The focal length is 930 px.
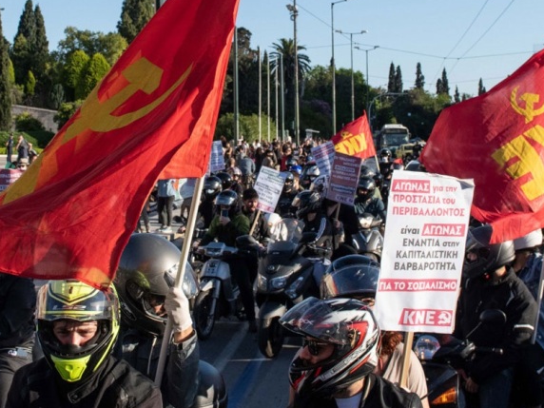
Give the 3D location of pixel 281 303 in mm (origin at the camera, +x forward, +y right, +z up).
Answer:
(9665, 89, -1027)

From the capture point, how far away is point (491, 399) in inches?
211

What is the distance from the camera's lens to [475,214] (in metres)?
5.98

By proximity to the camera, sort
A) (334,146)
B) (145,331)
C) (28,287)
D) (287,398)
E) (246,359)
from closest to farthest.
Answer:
(145,331) < (28,287) < (287,398) < (246,359) < (334,146)

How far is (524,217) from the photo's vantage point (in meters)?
6.04

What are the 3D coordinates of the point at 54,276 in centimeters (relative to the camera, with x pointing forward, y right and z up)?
(312, -73, -24)

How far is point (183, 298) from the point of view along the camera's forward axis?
3.66 meters

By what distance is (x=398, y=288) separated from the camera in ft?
14.1

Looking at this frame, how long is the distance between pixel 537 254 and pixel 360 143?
963cm

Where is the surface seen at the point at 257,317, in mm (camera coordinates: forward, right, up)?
(10830, -175, -1306)

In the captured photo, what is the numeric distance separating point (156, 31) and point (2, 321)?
7.57 feet

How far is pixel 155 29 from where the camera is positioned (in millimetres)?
4295

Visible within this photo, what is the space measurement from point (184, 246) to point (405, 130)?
54323 millimetres

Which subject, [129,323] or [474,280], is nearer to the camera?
[129,323]

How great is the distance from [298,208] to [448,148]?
9478 millimetres

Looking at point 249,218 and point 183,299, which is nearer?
point 183,299

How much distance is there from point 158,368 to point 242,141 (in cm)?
3651

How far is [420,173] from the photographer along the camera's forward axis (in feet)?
14.4

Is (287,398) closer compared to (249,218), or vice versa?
(287,398)

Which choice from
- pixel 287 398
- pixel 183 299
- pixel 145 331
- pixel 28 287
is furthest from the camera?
pixel 287 398

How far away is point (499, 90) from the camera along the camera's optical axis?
22.1 ft

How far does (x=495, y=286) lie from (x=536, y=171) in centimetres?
94

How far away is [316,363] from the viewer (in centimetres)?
343
